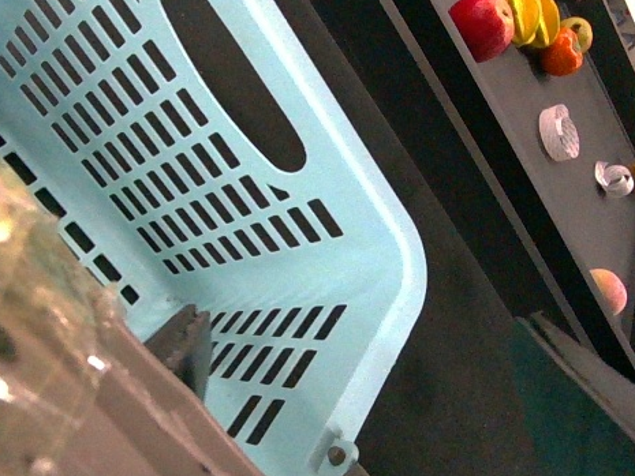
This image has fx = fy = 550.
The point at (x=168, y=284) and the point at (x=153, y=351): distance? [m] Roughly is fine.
roughly 0.31 m
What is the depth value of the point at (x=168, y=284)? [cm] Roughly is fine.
roughly 38 cm
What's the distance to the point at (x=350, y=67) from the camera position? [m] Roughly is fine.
roughly 0.59 m
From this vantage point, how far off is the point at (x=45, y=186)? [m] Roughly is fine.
roughly 0.34 m
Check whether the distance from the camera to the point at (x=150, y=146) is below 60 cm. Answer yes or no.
yes
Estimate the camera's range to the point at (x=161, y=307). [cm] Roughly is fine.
roughly 38 cm
